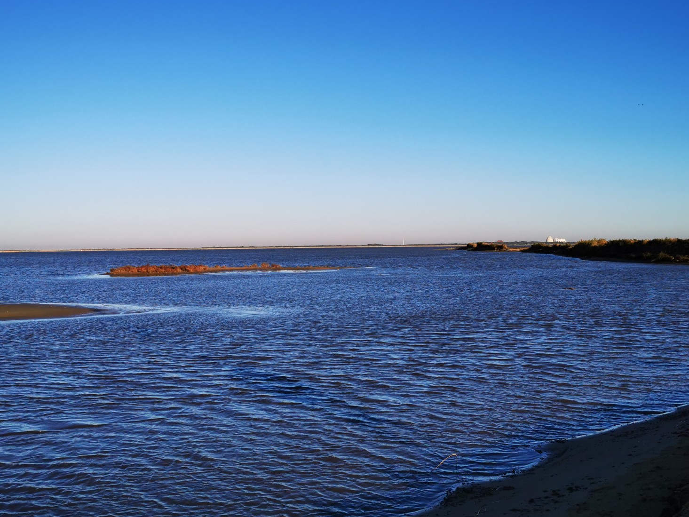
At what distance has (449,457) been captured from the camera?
33.8 ft

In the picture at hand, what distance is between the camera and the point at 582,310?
31682mm

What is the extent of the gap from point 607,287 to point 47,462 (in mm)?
46502

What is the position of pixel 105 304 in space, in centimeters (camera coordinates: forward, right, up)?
(3945, -1584, -303)

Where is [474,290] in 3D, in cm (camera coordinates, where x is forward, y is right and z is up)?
(4710, 1006, -242)

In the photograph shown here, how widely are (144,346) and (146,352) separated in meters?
1.32

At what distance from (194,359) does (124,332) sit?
7890 mm

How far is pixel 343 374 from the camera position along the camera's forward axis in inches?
653

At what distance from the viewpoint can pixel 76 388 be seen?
15.2 meters

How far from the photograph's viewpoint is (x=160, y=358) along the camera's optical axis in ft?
63.8

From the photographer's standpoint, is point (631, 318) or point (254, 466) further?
point (631, 318)

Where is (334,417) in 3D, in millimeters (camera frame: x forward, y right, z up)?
(12477, -213, -3226)

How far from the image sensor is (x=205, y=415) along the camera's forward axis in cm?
1269

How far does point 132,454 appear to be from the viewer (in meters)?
10.5

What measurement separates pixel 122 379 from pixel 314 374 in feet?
17.0

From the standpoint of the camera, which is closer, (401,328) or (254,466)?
(254,466)

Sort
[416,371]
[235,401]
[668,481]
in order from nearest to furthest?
[668,481] < [235,401] < [416,371]

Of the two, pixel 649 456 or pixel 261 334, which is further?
pixel 261 334

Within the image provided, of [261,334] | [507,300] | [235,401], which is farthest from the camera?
[507,300]

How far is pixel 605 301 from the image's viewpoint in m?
36.7

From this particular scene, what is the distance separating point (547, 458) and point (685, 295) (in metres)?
34.9

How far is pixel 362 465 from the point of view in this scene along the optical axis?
990 centimetres

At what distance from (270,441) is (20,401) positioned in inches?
265
